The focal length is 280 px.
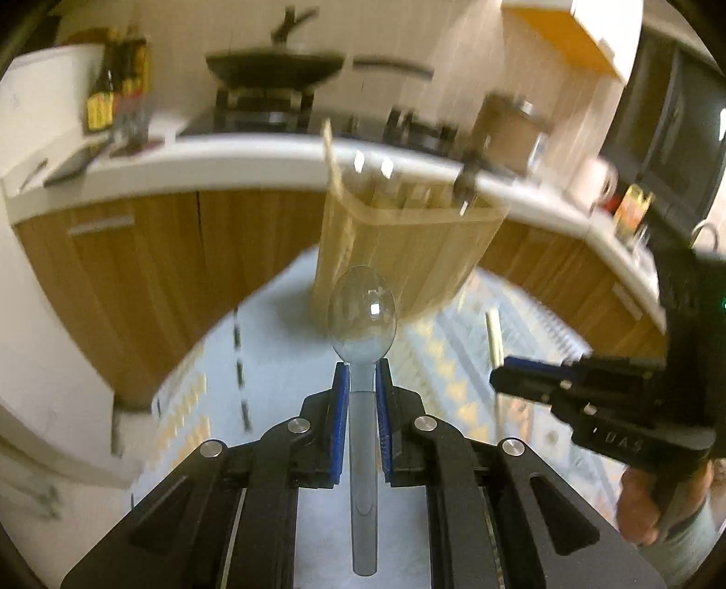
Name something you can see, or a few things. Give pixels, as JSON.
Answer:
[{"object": "clear plastic spoon", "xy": [363, 304]}]

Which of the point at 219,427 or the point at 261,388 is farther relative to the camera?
the point at 261,388

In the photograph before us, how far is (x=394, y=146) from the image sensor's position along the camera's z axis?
1.571 ft

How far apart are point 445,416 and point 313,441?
0.206m

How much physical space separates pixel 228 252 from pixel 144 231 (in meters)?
0.149

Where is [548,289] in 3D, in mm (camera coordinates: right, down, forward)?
(689, -23, 898)

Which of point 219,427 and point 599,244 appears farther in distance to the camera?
point 599,244

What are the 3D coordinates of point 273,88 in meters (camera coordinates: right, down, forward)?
(-0.181, -0.420, 0.445)

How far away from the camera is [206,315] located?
1.644ft

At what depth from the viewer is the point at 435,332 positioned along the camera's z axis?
1.049 feet

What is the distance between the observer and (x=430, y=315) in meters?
0.336

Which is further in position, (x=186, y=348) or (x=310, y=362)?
(x=186, y=348)

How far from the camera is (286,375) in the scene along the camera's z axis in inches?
9.49

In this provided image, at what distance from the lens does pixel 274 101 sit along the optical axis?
48.2cm

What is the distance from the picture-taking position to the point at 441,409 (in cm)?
25.0

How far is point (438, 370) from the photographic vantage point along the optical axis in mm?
282

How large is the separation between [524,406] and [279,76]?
2.162 feet

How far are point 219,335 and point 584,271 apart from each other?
1023mm
